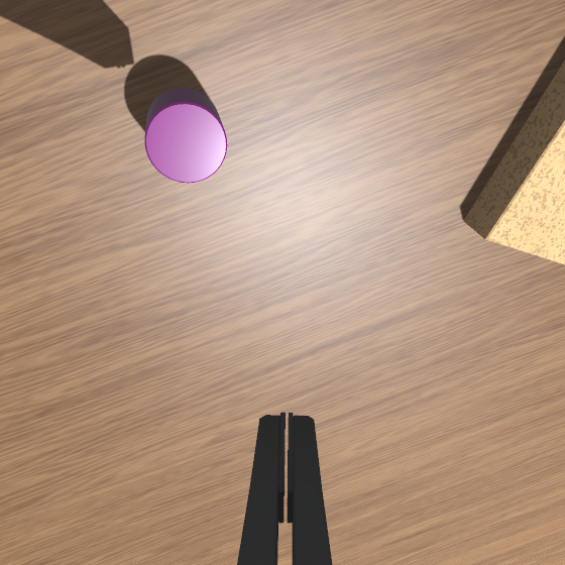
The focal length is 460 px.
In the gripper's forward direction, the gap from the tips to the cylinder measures 10.5 centimeters.
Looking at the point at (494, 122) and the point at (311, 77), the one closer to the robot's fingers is the point at (311, 77).
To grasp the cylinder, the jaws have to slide left.
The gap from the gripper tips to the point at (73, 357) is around 18.7 centimeters.
